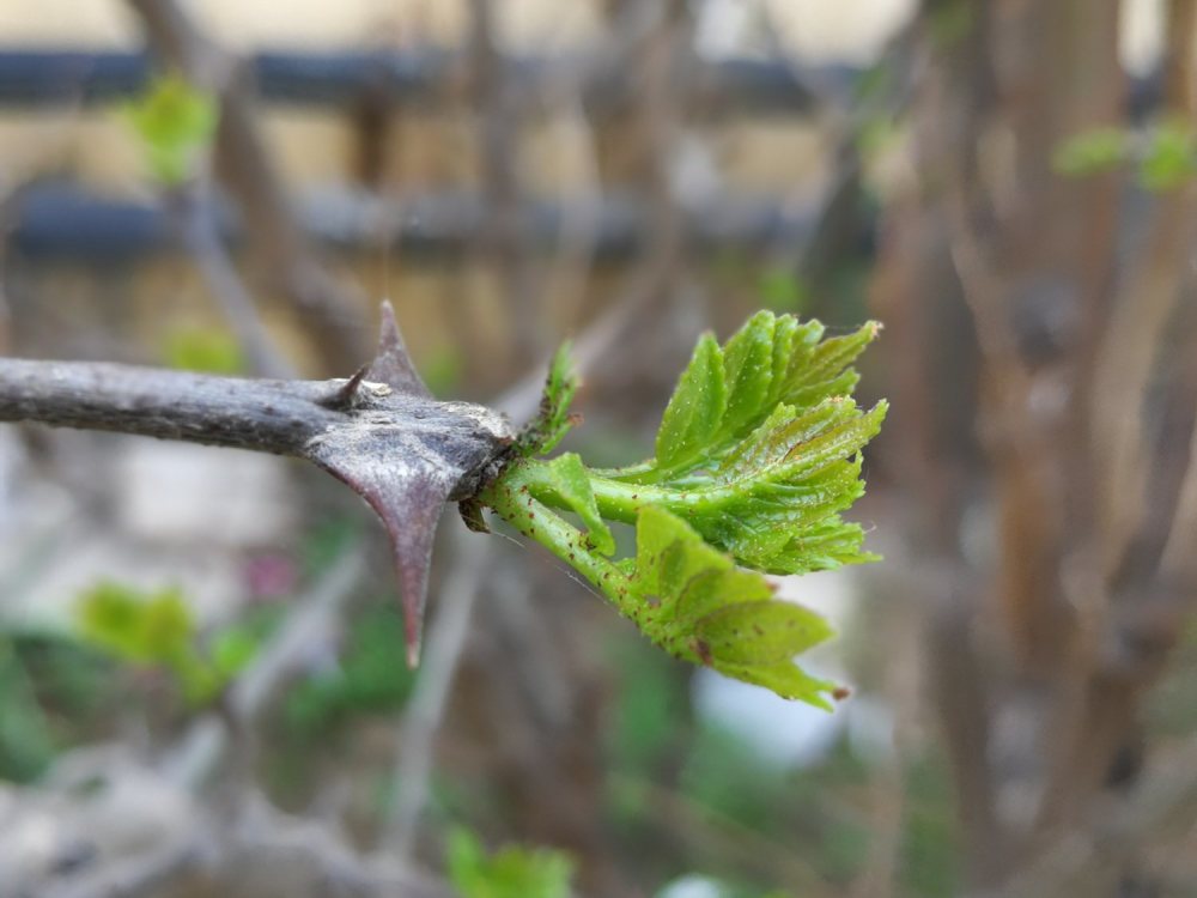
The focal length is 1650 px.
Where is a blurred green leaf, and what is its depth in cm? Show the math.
Location: (137, 623)
Opposite edges: (78, 610), (194, 633)
Size in pixels = √((194 − 78)² + (633 − 610)²) = 118 px
Actual size ≈ 1.6 cm
Depth = focal length × actual size ÷ size in pixels = 1650 × 1.6 ÷ 118 = 22.4 cm
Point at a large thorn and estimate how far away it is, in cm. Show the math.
Location: (401, 521)
Opposite edges: (380, 454), (418, 662)
Size in pixels = √((418 − 380)² + (662 − 454)²) = 211 px
Actual size ≈ 1.3 cm
Depth = focal length × actual size ÷ size in pixels = 1650 × 1.3 ÷ 211 = 10.2 cm
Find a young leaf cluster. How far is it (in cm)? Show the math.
Location: (719, 498)
Opposite edges: (619, 606), (874, 326)
Size in pixels = √((874 − 619)² + (606 − 326)²) = 379 px
Actual size ≈ 2.6 cm
Depth = focal length × actual size ÷ size in pixels = 1650 × 2.6 ÷ 379 = 11.3 cm
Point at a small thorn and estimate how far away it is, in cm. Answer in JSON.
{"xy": [394, 358], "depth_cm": 11.1}
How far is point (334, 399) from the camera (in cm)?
10.4
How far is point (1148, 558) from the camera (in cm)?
27.5
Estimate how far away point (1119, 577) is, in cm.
28.2
